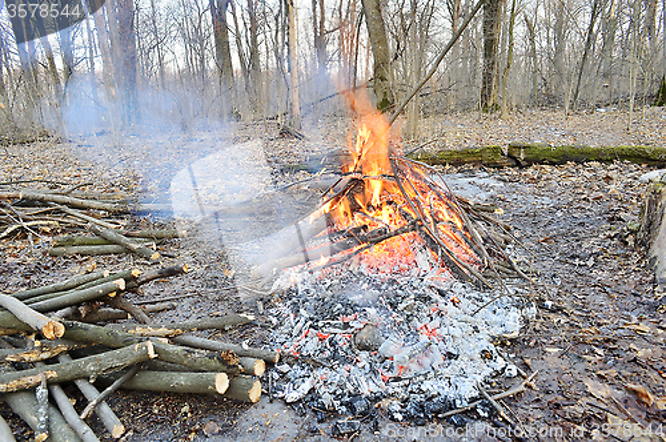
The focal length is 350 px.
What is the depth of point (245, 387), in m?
2.479
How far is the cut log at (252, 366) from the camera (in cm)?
254.9
